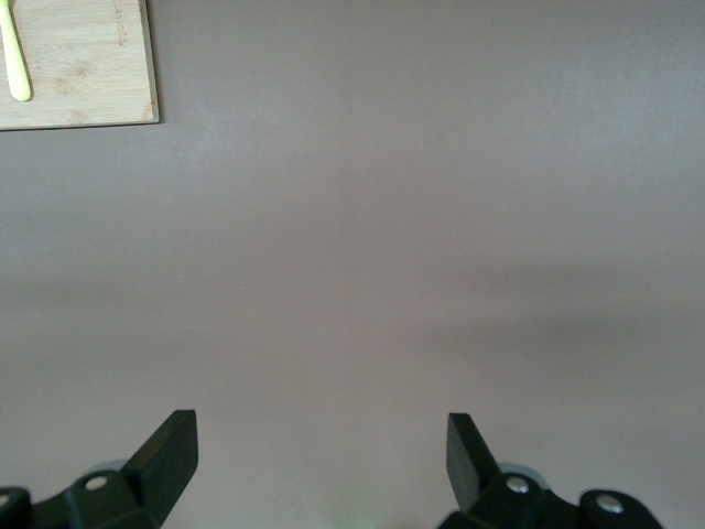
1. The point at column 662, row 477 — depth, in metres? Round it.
0.63
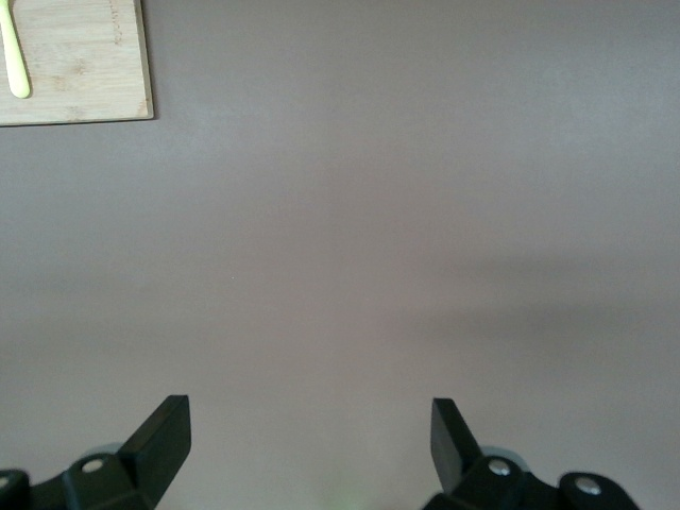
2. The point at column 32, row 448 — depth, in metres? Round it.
0.66
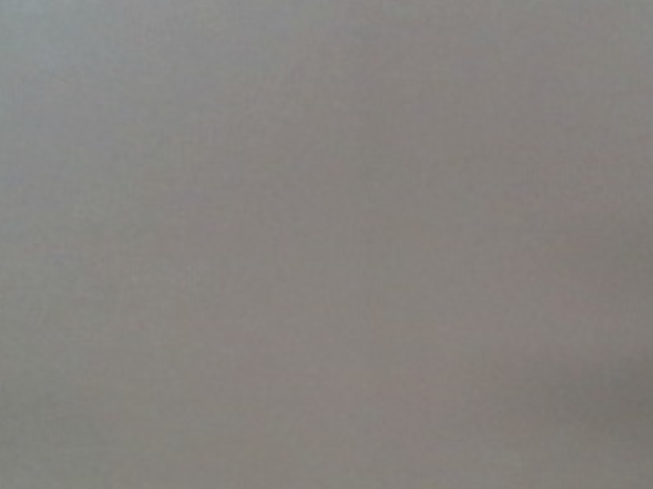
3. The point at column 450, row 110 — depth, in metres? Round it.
0.55
